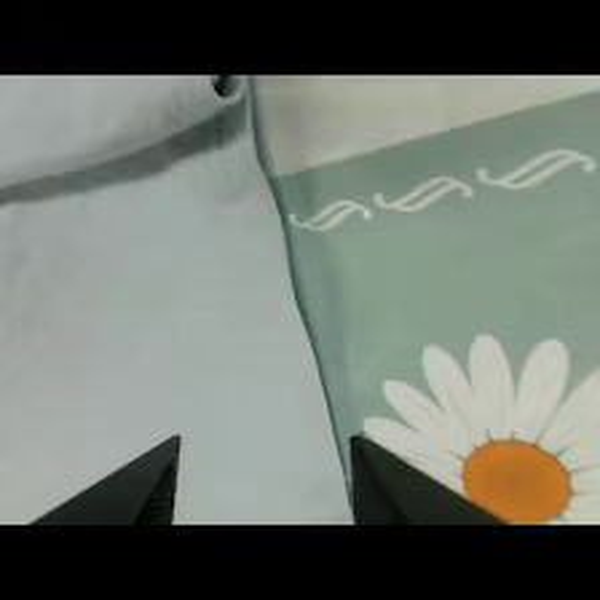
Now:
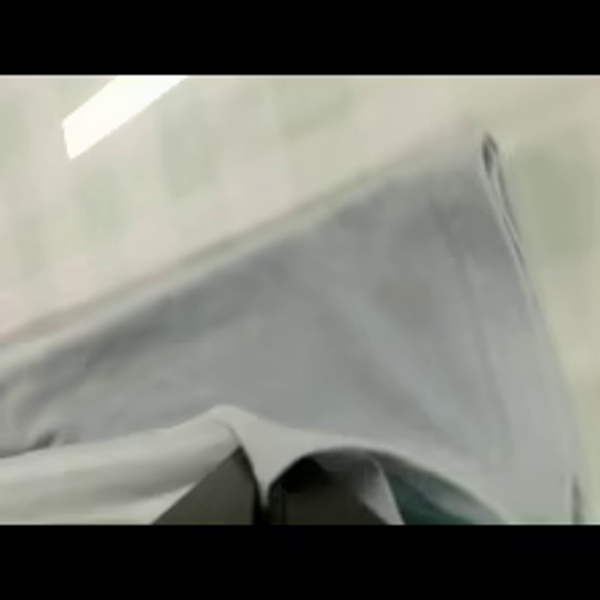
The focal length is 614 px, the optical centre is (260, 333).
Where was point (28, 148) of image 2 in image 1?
out of view
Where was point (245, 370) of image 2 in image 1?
out of view
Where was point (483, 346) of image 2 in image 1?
out of view
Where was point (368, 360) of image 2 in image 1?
out of view
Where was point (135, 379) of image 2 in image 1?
out of view
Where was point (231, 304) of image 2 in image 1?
out of view
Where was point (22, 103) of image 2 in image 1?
out of view
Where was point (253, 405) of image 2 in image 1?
out of view
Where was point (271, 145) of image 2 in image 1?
out of view
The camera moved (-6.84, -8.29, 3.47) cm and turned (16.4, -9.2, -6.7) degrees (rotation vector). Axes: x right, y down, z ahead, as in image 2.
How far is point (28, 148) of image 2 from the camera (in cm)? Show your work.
In image 1: out of view, so can't triangulate
Estimated depth ≈ 40.6 cm
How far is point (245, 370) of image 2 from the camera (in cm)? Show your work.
In image 1: out of view, so can't triangulate
Estimated depth ≈ 30.4 cm
